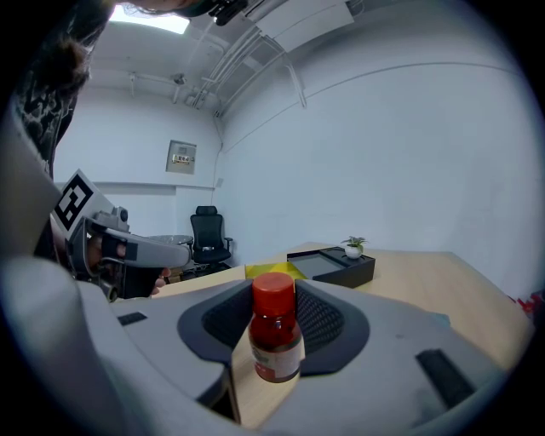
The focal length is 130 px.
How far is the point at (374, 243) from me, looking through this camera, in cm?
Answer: 72.5 centimeters.
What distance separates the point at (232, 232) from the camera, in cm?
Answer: The depth is 199.0 centimeters.
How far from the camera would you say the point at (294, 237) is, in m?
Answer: Roughly 1.190 meters from the viewpoint.
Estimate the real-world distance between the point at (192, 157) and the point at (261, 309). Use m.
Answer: ~2.556 meters
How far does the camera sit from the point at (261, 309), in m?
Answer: It's about 0.086 meters away.
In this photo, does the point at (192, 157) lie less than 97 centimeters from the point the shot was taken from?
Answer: no
